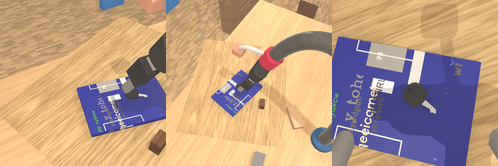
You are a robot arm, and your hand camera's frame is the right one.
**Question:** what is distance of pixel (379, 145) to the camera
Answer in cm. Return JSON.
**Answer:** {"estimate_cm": 21.1}

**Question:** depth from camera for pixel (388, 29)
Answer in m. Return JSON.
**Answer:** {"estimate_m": 0.227}

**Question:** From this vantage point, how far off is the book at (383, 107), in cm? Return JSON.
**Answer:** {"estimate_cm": 21.3}

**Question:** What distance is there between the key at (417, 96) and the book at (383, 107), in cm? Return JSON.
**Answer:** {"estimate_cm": 4.3}

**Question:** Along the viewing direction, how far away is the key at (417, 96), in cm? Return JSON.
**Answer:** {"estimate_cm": 20.8}

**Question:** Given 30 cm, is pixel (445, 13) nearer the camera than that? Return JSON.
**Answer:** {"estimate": true}

